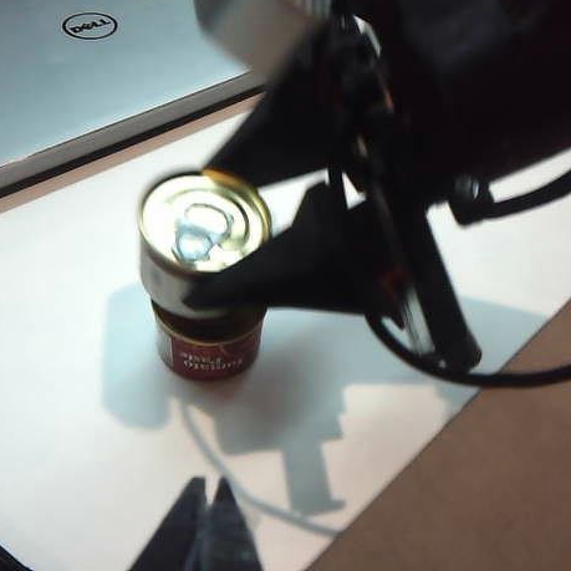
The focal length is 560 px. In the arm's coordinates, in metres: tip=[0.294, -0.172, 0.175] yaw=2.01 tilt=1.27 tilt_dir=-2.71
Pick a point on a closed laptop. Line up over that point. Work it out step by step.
Closed laptop: at (31, 74)
Where the gripper would land: below the picture
Offset right in the picture ≈ -0.146 m
Offset up in the picture ≈ 0.312 m
Picture right, in the arm's axes = (cos(yaw), sin(yaw)) = (cos(2.01), sin(2.01)) = (-0.425, 0.905)
Picture up, in the arm's axes = (-sin(yaw), cos(yaw)) = (-0.905, -0.425)
Move = offset right × picture right + offset up × picture up = -0.146 × (-0.425, 0.905) + 0.312 × (-0.905, -0.425) = (-0.220, -0.265) m
New position = tip + move = (0.294, -0.172) + (-0.220, -0.265) = (0.074, -0.437) m
Length of the move = √((-0.220)² + (-0.265)²) = 0.344 m
Lined up already (within 0.02 m)? 0.344 ≥ 0.02, so no
